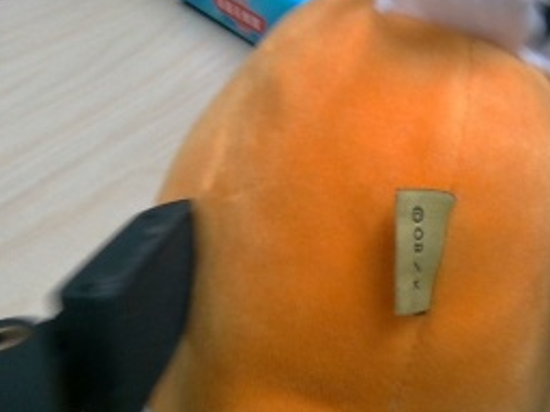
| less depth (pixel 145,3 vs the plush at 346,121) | The plush at 346,121. |
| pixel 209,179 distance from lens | 9.1 cm. |
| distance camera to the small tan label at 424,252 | 7.4 cm. |
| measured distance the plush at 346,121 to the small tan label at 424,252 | 2.6 cm. |
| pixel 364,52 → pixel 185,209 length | 4.4 cm. |
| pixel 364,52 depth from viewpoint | 8.4 cm. |
